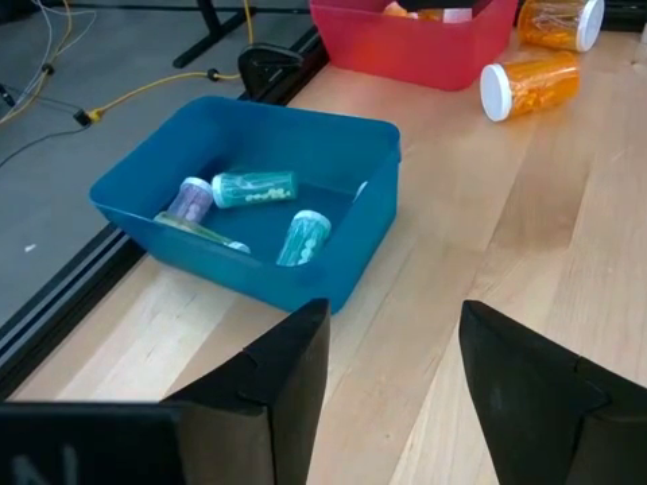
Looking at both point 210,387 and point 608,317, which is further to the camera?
point 608,317

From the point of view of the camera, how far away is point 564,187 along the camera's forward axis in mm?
301

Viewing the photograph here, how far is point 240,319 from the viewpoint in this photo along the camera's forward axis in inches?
11.51

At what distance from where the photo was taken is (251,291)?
289mm

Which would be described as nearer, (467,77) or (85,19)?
(467,77)

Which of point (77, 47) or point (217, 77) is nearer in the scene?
point (217, 77)

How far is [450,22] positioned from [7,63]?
13.449ft

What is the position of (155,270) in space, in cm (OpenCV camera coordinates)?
(-12.7, 2.1, 34.3)

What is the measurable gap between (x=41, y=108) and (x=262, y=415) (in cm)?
333.1

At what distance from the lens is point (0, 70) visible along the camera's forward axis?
336.3cm

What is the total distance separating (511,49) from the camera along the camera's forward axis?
440mm

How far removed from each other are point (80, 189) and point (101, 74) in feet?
4.141

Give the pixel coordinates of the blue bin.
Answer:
(326, 243)

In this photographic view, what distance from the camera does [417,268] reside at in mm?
286

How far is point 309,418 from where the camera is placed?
8.5 cm

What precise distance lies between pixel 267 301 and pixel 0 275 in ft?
6.382

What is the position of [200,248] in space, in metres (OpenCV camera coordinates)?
(-0.072, 0.004, 0.265)

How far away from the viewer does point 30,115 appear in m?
2.762
